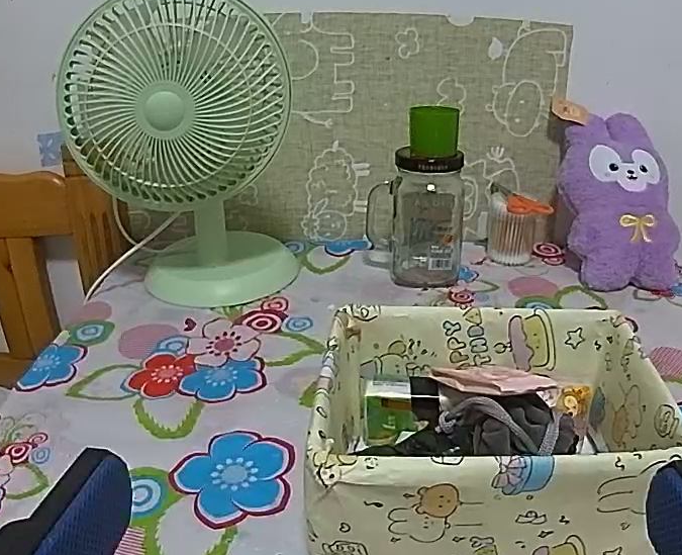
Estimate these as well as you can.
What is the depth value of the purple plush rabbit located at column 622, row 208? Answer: 635 millimetres.
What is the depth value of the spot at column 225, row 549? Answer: 343 millimetres.
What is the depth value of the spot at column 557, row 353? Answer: 402 millimetres.
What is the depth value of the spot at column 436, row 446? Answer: 343 millimetres.
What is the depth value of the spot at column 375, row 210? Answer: 746 millimetres.
